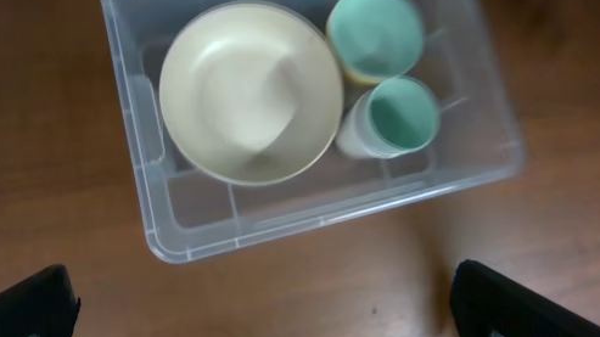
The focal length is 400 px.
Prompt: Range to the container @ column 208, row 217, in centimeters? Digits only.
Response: 47.4

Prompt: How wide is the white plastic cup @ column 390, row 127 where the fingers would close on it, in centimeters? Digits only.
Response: 7.9

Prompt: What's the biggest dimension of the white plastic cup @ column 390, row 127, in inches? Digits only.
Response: 4.4

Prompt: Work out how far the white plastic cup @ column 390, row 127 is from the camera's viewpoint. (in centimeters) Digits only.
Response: 46.0

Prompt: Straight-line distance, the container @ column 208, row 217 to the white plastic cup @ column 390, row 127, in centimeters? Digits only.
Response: 23.9

